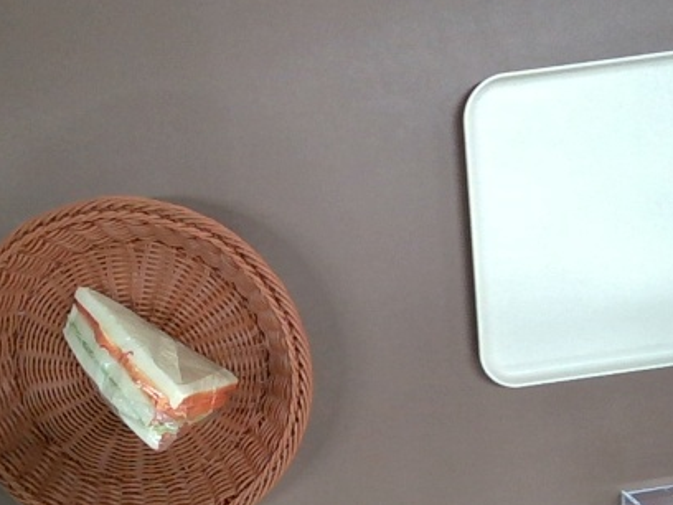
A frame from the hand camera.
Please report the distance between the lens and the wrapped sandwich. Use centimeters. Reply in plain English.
From the lens, the wrapped sandwich is about 45 centimetres away.
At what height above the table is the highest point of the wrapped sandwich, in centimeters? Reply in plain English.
The top of the wrapped sandwich is 13 centimetres above the table.
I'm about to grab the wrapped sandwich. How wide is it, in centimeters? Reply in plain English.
To fit around the wrapped sandwich, the fingers should spread 7 centimetres.
